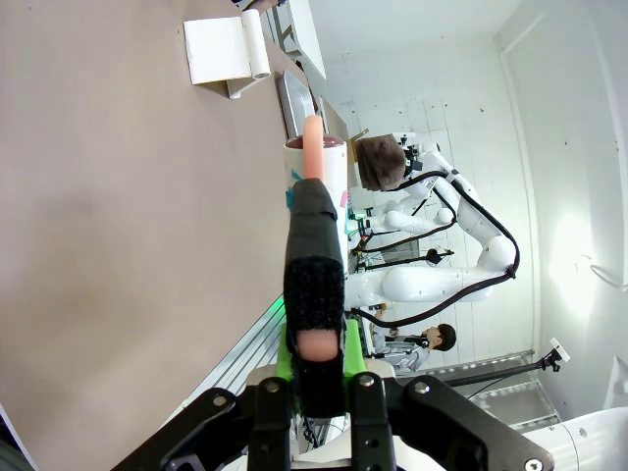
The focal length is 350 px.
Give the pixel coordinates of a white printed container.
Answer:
[333,172]

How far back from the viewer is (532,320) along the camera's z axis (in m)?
4.157

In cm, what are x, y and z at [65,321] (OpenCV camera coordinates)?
(-18.3, 4.8, 20.5)

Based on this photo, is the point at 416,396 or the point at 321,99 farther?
the point at 321,99

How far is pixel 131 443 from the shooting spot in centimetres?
24.1

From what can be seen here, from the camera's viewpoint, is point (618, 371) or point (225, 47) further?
point (618, 371)

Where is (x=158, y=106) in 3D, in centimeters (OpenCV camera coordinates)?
(-18.2, -16.5, 34.7)

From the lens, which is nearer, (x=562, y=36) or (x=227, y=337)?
(x=227, y=337)

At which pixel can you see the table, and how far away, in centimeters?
(119, 217), 27.8 centimeters

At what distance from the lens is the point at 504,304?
423.4cm

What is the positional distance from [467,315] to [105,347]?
15.511 feet

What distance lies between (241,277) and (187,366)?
0.184 meters

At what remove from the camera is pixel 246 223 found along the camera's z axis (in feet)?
1.796

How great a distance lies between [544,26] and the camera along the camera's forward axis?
2418 mm

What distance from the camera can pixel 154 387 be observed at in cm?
28.7

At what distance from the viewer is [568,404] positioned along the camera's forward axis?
298.9 centimetres

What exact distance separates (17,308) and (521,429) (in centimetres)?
388.8

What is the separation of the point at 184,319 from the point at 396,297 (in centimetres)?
83.4

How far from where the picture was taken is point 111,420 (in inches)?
8.90
